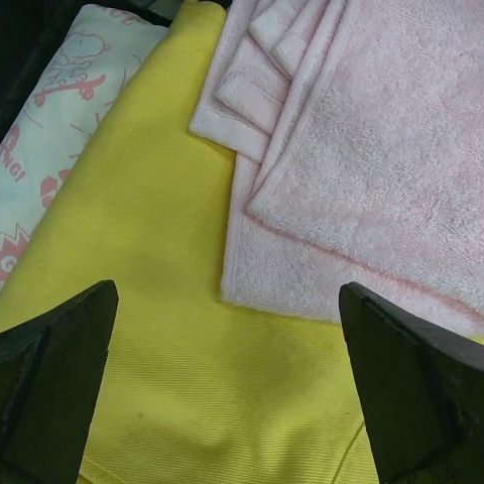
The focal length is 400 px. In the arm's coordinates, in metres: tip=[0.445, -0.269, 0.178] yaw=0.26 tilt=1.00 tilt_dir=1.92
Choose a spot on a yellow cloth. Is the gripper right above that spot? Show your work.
Yellow cloth: pixel (224, 393)
Going straight down, the gripper lands at: (242, 293)
Error right in the picture ≈ -0.012 m
Error up in the picture ≈ -0.054 m
Picture right, in the arm's axes = (cos(yaw), sin(yaw)) = (cos(0.26), sin(0.26)) = (0.966, 0.257)
Picture up, in the arm's axes = (-sin(yaw), cos(yaw)) = (-0.257, 0.966)
Move = error right * picture right + error up * picture up = -0.012 * (0.966, 0.257) + (-0.054) * (-0.257, 0.966) = (0.002, -0.055) m
Goal = tip + move = (0.445, -0.269) + (0.002, -0.055) = (0.447, -0.324) m
Length of the move = sqrt(0.002^2 + (-0.055)^2) = 0.055 m
Lined up (within 0.02 m)? 0.055 >= 0.02, so no
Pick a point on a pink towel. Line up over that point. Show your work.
Pink towel: pixel (407, 171)
Going straight down, the gripper lands at: (242, 293)
Error right in the picture ≈ 0.081 m
Error up in the picture ≈ 0.058 m
Picture right, in the arm's axes = (cos(yaw), sin(yaw)) = (cos(0.26), sin(0.26)) = (0.966, 0.257)
Picture up, in the arm's axes = (-sin(yaw), cos(yaw)) = (-0.257, 0.966)
Move = error right * picture right + error up * picture up = 0.081 * (0.966, 0.257) + 0.058 * (-0.257, 0.966) = (0.063, 0.077) m
Goal = tip + move = (0.445, -0.269) + (0.063, 0.077) = (0.508, -0.192) m
Length of the move = sqrt(0.063^2 + 0.077^2) = 0.099 m
Lined up before the move (within 0.02 m)? 0.099 >= 0.02, so no
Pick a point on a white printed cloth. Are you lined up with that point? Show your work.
White printed cloth: pixel (107, 44)
Going straight down, the gripper lands at: (242, 293)
Error right in the picture ≈ -0.085 m
Error up in the picture ≈ 0.151 m
Picture right, in the arm's axes = (cos(yaw), sin(yaw)) = (cos(0.26), sin(0.26)) = (0.966, 0.257)
Picture up, in the arm's axes = (-sin(yaw), cos(yaw)) = (-0.257, 0.966)
Move = error right * picture right + error up * picture up = -0.085 * (0.966, 0.257) + 0.151 * (-0.257, 0.966) = (-0.121, 0.124) m
Goal = tip + move = (0.445, -0.269) + (-0.121, 0.124) = (0.324, -0.145) m
Length of the move = sqrt((-0.121)^2 + 0.124^2) = 0.173 m
Lined up (within 0.02 m)? 0.173 >= 0.02, so no
